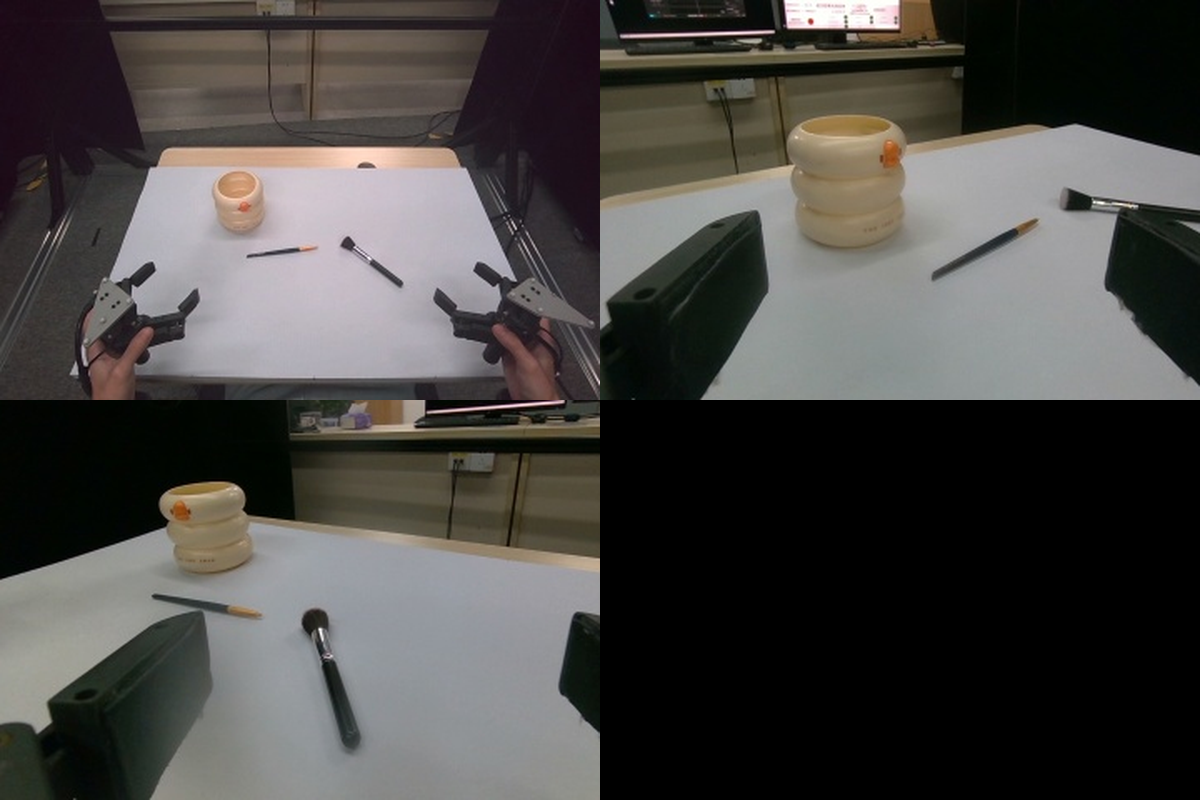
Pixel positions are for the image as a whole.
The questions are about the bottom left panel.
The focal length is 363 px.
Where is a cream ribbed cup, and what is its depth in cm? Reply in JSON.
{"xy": [204, 525], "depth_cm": 43.2}
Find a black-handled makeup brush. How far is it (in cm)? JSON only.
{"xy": [330, 675], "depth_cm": 25.9}
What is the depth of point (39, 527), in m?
0.78
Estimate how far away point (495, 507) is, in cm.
146.6
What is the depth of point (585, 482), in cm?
129.5
